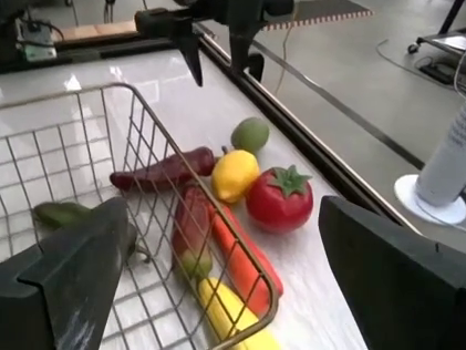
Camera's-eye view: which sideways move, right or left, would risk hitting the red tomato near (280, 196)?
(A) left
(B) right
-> B
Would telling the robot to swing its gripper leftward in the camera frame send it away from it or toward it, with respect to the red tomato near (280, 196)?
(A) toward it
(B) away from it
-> B
